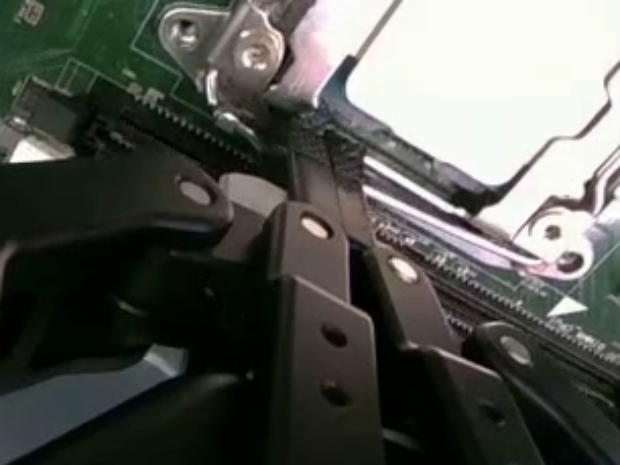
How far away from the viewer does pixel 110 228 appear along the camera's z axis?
0.095m

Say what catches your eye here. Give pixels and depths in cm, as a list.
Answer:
- cpu (515, 25): 14.0 cm

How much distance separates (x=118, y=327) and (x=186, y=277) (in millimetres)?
11

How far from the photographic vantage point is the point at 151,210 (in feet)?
0.332

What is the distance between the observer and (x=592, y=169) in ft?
0.522

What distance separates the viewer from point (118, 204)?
3.91 inches

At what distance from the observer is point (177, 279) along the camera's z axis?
104mm

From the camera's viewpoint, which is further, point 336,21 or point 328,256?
point 336,21

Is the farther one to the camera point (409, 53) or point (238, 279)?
point (409, 53)

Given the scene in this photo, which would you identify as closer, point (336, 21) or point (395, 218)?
point (336, 21)

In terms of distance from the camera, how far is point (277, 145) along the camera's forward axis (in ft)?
0.493

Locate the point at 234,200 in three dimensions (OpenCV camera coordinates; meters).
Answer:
(-0.012, -0.005, 0.124)

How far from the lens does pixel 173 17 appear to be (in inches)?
5.60

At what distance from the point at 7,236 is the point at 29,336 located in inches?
0.60

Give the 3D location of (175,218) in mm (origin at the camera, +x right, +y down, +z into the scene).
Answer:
(-17, -2, 103)

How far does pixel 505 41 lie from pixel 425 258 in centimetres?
5.1

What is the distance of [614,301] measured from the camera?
183mm

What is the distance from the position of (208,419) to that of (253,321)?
0.87 inches
